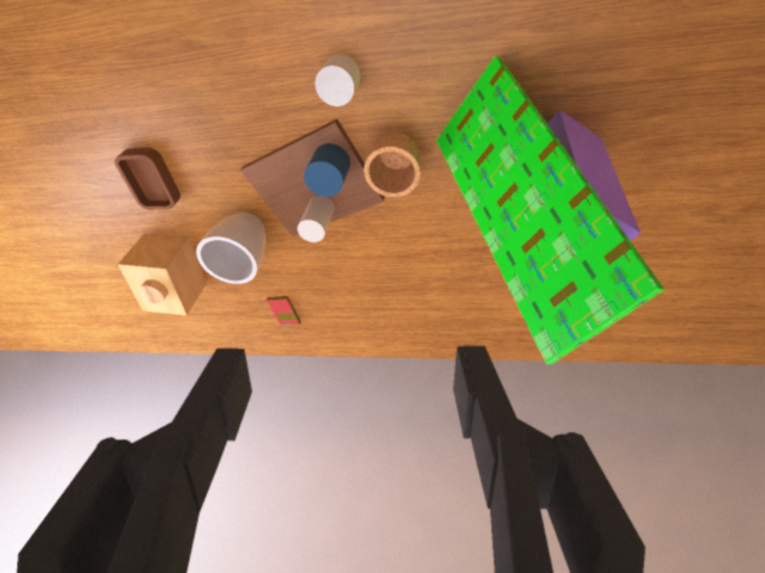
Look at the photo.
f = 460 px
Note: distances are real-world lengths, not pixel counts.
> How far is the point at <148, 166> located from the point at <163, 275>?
0.13 m
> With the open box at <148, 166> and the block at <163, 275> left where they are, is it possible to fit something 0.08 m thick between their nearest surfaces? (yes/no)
no
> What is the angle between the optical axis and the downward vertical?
45 deg
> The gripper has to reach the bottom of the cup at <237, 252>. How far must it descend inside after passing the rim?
0.06 m
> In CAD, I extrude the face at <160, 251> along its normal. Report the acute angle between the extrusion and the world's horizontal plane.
0 deg
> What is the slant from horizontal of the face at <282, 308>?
1 deg
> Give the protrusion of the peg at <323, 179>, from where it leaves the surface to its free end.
0.04 m
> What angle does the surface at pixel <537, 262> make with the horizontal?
64 deg
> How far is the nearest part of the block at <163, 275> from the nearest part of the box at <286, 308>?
0.09 m
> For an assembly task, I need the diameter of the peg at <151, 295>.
0.03 m
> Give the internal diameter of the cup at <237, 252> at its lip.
0.06 m
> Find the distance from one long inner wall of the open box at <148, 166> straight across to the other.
0.04 m
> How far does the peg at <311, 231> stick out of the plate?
0.05 m
